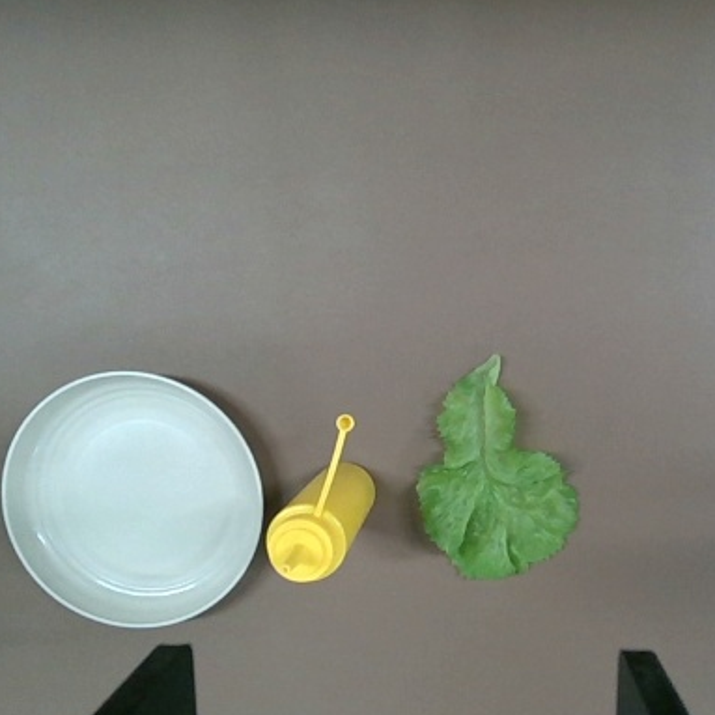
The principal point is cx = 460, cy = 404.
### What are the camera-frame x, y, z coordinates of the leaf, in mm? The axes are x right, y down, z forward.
(29, 74, 545)

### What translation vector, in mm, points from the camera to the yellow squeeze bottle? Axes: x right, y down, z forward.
(-84, 73, 412)

